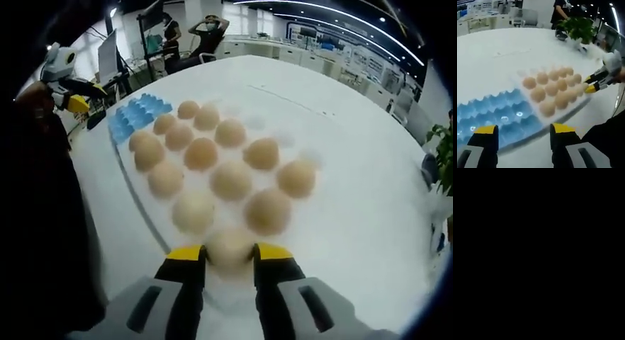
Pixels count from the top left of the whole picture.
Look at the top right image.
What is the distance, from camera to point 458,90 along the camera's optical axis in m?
0.229

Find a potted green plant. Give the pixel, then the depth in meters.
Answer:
[578, 26], 0.649 meters

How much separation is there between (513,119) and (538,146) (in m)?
0.098

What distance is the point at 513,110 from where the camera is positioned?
0.223 m

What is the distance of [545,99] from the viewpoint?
27.2 centimetres

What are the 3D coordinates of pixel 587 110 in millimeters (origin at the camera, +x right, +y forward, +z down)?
(188, 324, 105)

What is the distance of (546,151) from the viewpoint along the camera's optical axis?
7.67 inches

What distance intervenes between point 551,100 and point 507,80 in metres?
0.176

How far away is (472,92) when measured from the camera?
9.66 inches

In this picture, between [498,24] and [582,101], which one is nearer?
[582,101]

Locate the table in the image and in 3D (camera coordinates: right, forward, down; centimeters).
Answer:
(543,46), at (2.9, 64.8, -28.1)

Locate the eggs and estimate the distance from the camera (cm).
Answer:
(552, 88), 29.4 cm

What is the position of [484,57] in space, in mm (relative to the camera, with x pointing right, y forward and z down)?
(-285, 393, -139)

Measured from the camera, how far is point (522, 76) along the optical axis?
318mm

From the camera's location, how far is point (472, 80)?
10.97 inches

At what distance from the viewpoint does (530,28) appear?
994mm

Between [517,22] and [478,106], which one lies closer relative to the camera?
[478,106]

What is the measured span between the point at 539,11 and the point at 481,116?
308.8 cm

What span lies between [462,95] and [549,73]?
331 millimetres

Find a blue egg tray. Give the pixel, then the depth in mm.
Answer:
(491,115), 191 mm

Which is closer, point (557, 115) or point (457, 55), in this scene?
point (557, 115)
